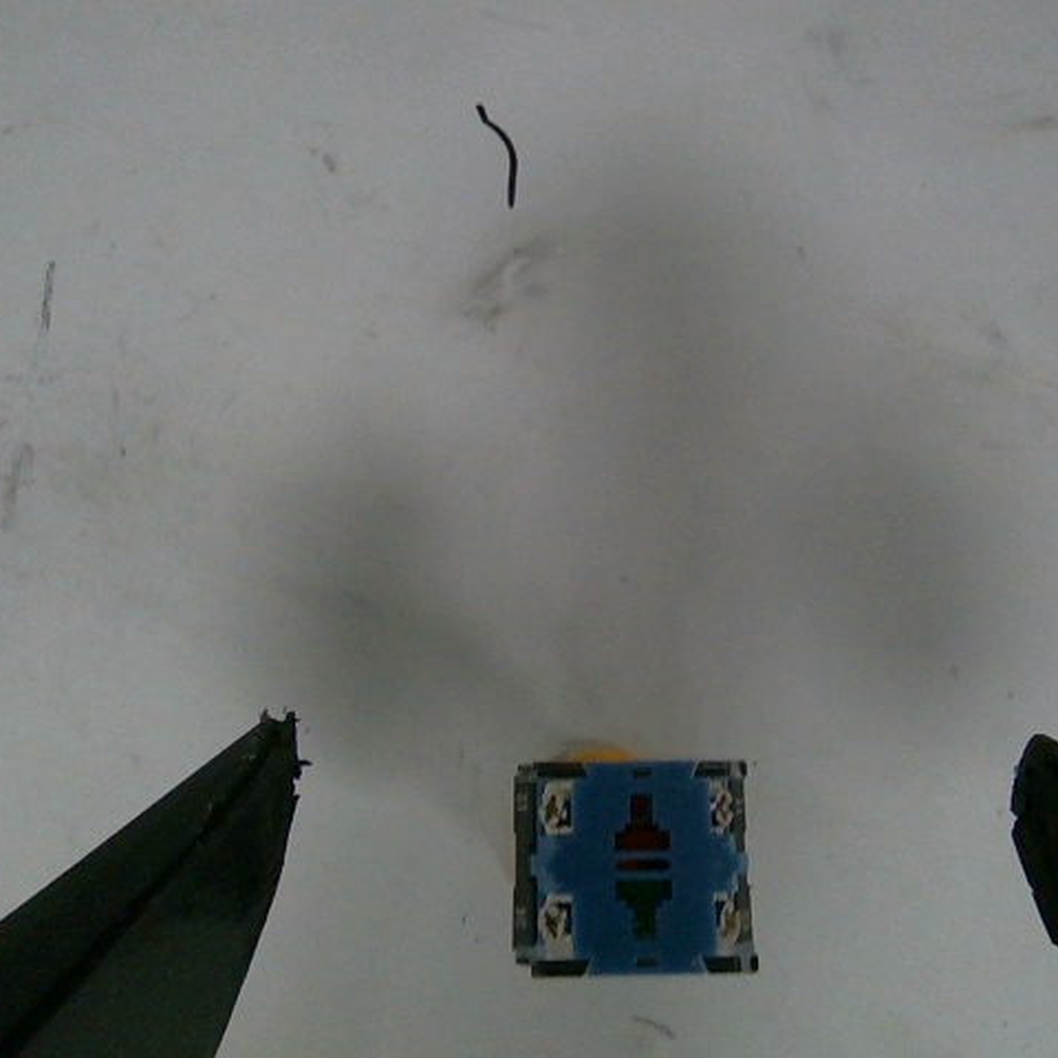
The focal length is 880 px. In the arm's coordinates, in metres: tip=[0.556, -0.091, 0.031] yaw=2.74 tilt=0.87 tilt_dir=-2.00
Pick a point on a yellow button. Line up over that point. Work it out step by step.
Yellow button: pixel (635, 865)
Where the gripper would land: (616, 754)
Gap right in the picture ≈ 0.003 m
Gap up in the picture ≈ -0.016 m
Picture right, in the arm's axes = (cos(yaw), sin(yaw)) = (cos(2.74), sin(2.74)) = (-0.920, 0.391)
Picture up, in the arm's axes = (-sin(yaw), cos(yaw)) = (-0.391, -0.920)
Move = gap right * picture right + gap up * picture up = 0.003 * (-0.920, 0.391) + (-0.016) * (-0.391, -0.920) = (0.003, 0.016) m
New position = tip + move = (0.556, -0.091) + (0.003, 0.016) = (0.559, -0.075) m
Length of the move = sqrt(0.003^2 + 0.016^2) = 0.016 m
Lined up before the move (within 0.02 m)? 0.016 < 0.02, so yes
